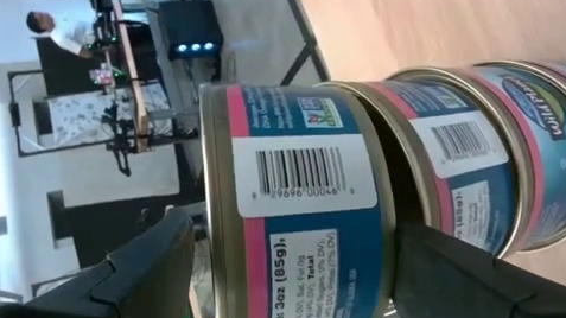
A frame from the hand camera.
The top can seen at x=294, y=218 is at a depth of 9 cm.
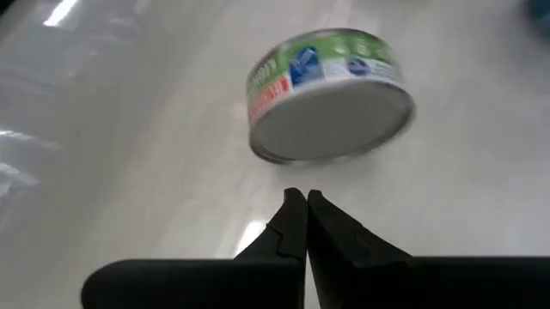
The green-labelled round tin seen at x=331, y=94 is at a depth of 12 cm.
